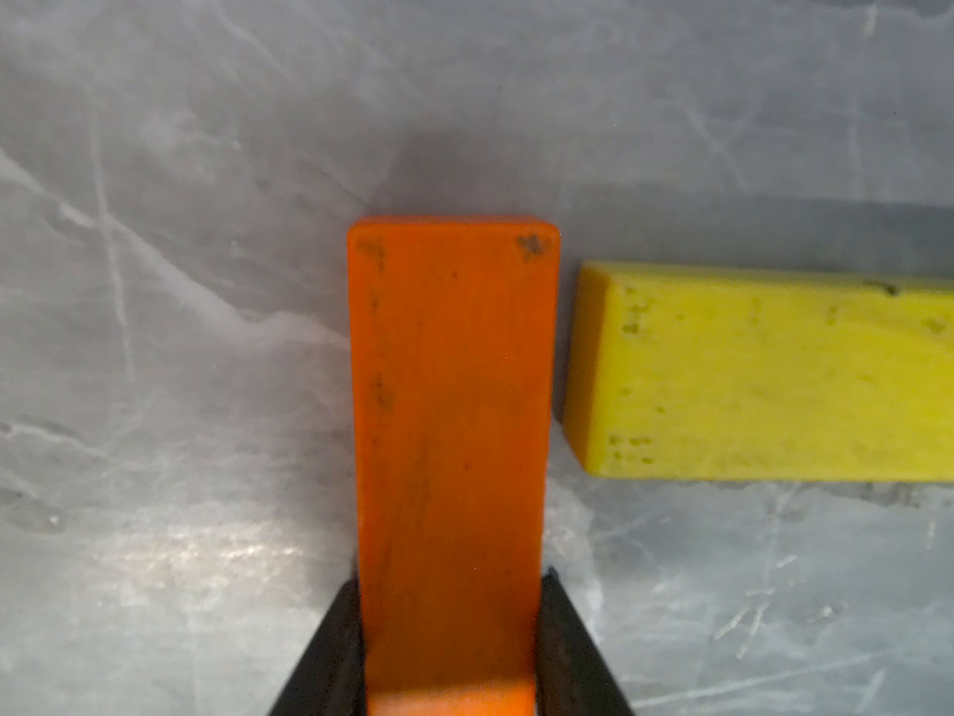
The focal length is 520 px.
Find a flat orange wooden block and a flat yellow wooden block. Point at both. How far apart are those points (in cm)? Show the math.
Flat orange wooden block: pixel (450, 461), depth ≈ 7.7 cm
Flat yellow wooden block: pixel (848, 383), depth ≈ 7.8 cm
Difference across the image ≈ 6.1 cm
Depth difference = 7.8 - 7.7 = 0.1 cm
Straight-line distance = √(difference across the image² + depth difference²) = √(6.1² + 0.1²) = 6.1 cm
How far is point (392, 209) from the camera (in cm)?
8.1
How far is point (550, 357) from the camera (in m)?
0.075
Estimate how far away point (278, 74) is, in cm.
7.6
